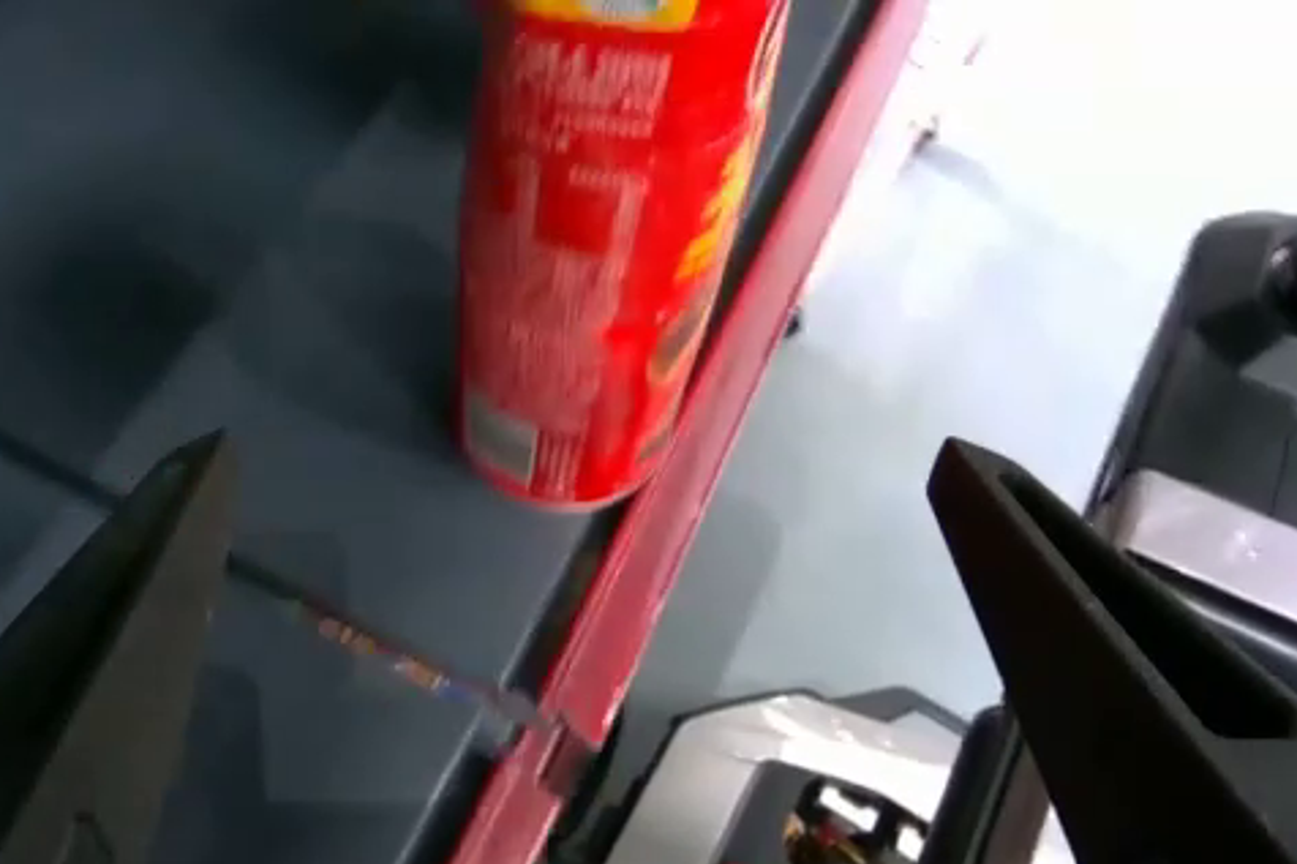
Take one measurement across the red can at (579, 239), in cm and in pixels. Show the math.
Actual span ≈ 5.5 cm
Endpoints: (463, 221), (724, 262)
Span in pixels = √((724 - 463)² + (262 - 221)²) = 264 px
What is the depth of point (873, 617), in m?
1.28
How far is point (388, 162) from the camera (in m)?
0.31
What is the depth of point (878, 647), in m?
1.26
